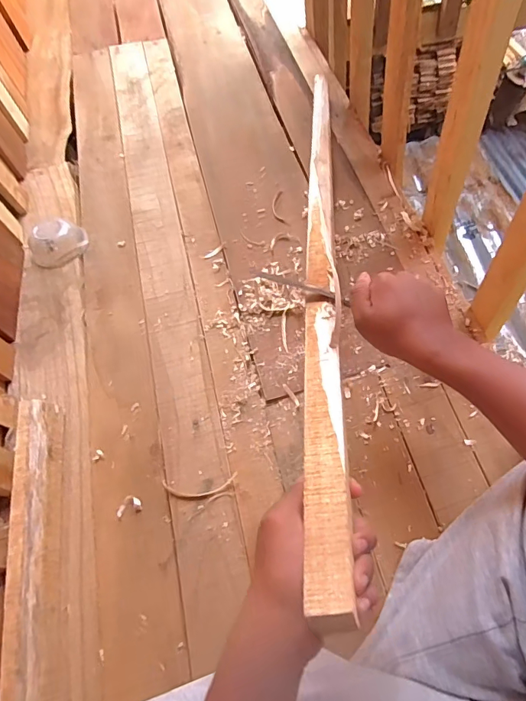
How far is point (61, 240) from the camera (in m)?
0.764
